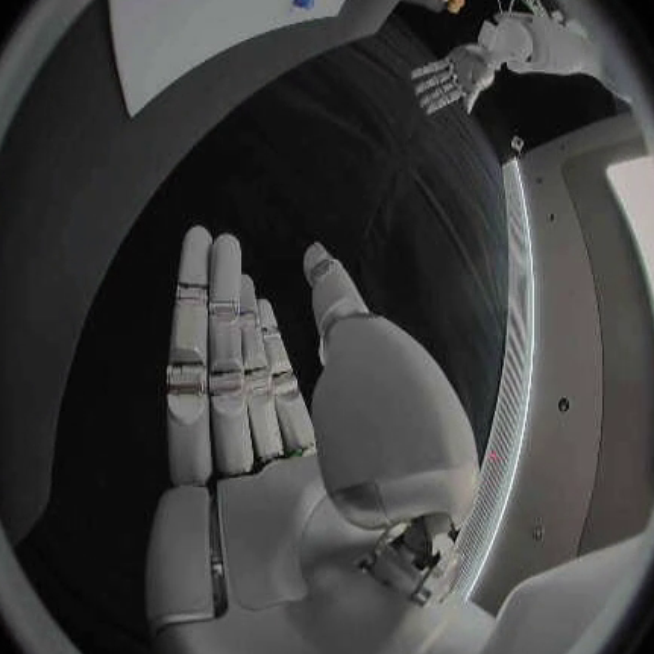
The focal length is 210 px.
Operator: Which has the lower depth value, the surface at column 273, row 129 or the surface at column 421, row 275? Return JSON.
Robot: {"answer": "surface at column 273, row 129"}
Operator: Would the surface at column 448, row 182 be farther from the viewpoint than the surface at column 369, row 234? Return JSON.
Robot: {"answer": true}
Operator: Give me the depth of the surface at column 490, row 410. I need it in inches. No need to be exact. Return JSON.
Robot: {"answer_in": 41}
Operator: The surface at column 408, row 270 vs the surface at column 481, row 401, which is nearer the lens? Return JSON.
Robot: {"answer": "surface at column 408, row 270"}
Operator: For the log: distance between the surface at column 408, row 270 and the surface at column 369, row 234 (inches)? No need to be exact. Return JSON.
Robot: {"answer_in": 8}
